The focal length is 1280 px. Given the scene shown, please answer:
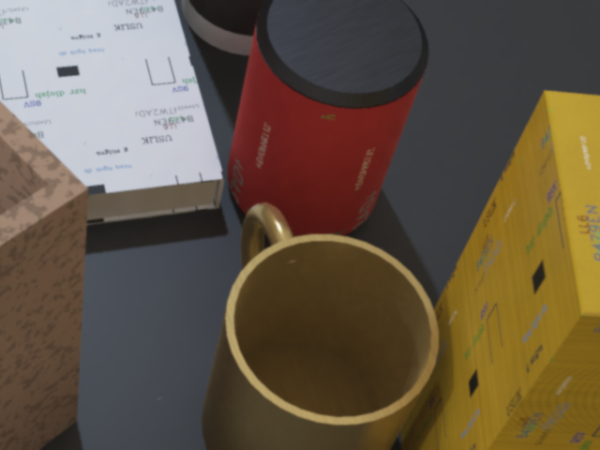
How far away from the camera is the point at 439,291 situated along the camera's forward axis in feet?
1.975

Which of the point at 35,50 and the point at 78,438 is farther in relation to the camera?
the point at 35,50

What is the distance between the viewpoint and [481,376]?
44.6 centimetres

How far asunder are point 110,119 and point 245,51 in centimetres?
9.7

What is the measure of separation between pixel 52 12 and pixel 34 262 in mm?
252

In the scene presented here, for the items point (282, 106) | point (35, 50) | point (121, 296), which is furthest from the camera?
point (35, 50)

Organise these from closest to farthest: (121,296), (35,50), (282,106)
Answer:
1. (282,106)
2. (121,296)
3. (35,50)

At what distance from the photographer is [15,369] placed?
45.2cm

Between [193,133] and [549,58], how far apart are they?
21.7 centimetres

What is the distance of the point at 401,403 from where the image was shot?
46.6 centimetres

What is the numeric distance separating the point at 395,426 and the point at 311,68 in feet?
0.484

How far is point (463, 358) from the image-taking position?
0.469 metres

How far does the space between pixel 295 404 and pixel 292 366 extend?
1.9 cm

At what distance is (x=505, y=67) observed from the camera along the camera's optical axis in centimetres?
68.8

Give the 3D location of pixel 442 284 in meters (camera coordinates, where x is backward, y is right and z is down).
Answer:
(-0.604, 0.068, 0.028)

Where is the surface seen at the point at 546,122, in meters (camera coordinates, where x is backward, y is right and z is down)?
(-0.398, 0.077, -0.032)

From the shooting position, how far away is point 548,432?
0.422 metres

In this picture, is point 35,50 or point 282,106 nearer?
point 282,106

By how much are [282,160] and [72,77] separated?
0.392 ft

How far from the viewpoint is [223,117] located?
638 mm

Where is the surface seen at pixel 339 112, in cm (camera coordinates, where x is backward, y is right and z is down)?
(-51.9, 1.6, -4.6)

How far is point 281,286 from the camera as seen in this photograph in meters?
0.523
